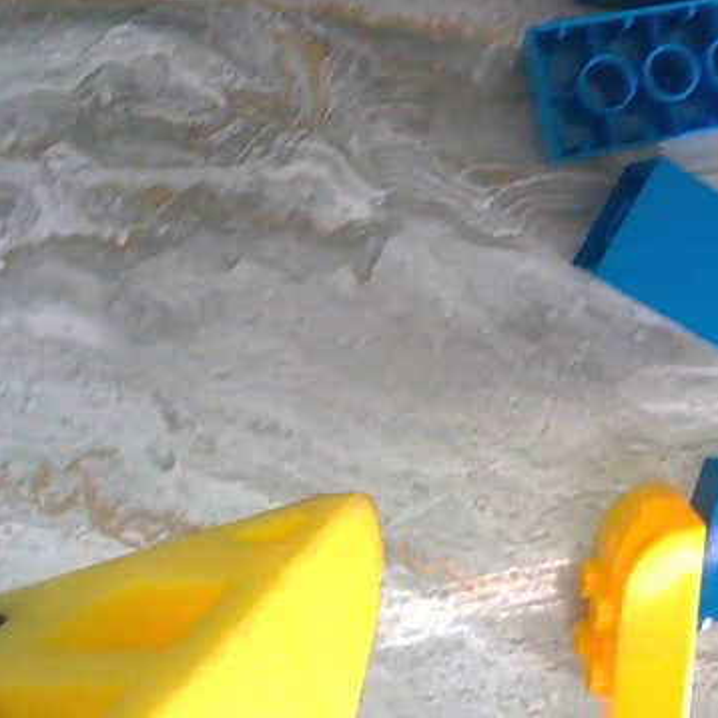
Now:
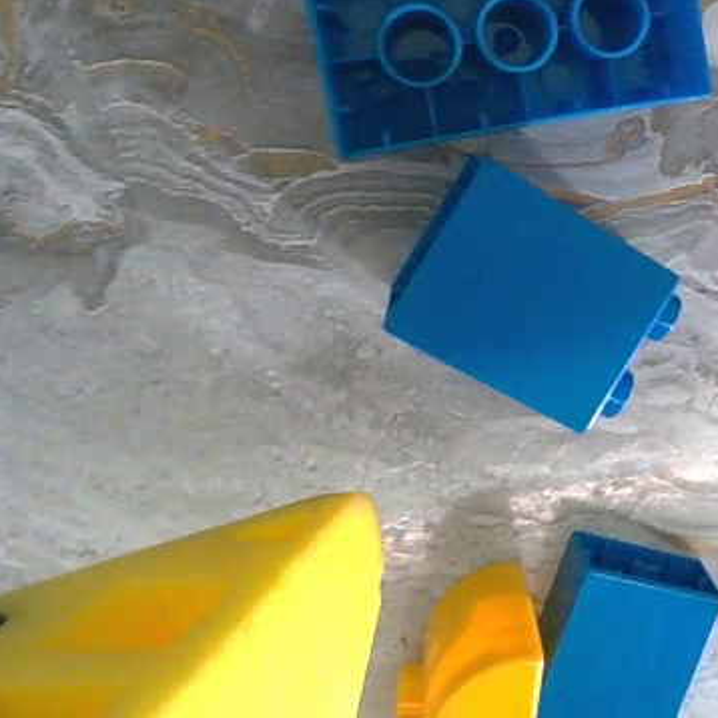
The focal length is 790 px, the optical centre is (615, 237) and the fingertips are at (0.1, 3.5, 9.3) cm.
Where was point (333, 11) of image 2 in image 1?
[548, 62]
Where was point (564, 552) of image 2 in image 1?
[699, 474]
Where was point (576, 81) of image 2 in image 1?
[699, 110]
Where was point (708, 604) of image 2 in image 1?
out of view
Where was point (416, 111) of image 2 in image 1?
[599, 130]
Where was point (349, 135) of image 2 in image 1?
[561, 145]
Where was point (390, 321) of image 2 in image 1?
[597, 273]
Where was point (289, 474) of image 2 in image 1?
[497, 409]
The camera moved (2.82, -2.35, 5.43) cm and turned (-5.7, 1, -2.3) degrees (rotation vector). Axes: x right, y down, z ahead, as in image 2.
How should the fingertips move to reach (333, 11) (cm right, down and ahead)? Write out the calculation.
Same point in image 1: (548, 62)
Lens distortion: small
Corrected for the turn = (548, 62) rotated by (5.7, -1, 2.3) degrees = (541, -26)
Shift in x = 541 - 333 = 208 px
Pixels from centre = 541 - 615 = -74 px
Depth = (focal length * move right - pixels from centre * move ahead) / shift = (790 * 2.82 - (-74) * 5.43) / 208 = (2227.8 - (-401.82)) / 208 = 2629.62 / 208 = 12.6 cm
Right of the camera = (x - centre x) * depth / focal length = (333 - 615) * 12.6 / 790 = -4.5 cm
Down from the camera = (y - centre y) * depth / focal length = (11 - 237) * 12.6 / 790 = -3.6 cm
Offset = (right, down, depth) - fingertips = (-4.5, -3.6, 12.6) - (0.1, 3.5, 9.3) = (-4.6, -7.1, 3.3) cm
Between the fingers? no
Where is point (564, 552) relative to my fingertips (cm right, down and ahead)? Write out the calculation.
Same point in image 1: (699, 474)
Lens distortion: small
Corrected for the turn = (699, 474) rotated by (5.7, -1, 2.3) degrees = (675, 393)
Shift in y = 393 - 552 = -159 px
Pixels from centre = 393 - 237 = 156 px
Depth = (focal length * move down - pixels from centre * move ahead) / shift = (790 * (-2.35) - 156 * 5.43) / (-159) = (-1856.5 - 847.08) / (-159) = -2703.58 / (-159) = 17.0 cm
Right of the camera = (x - centre x) * depth / focal length = (564 - 615) * 17.0 / 790 = -1.1 cm
Down from the camera = (y - centre y) * depth / focal length = (552 - 237) * 17.0 / 790 = 6.8 cm
Offset = (right, down, depth) - fingertips = (-1.1, 6.8, 17.0) - (0.1, 3.5, 9.3) = (-1.2, 3.3, 7.7) cm
Between the fingers? no
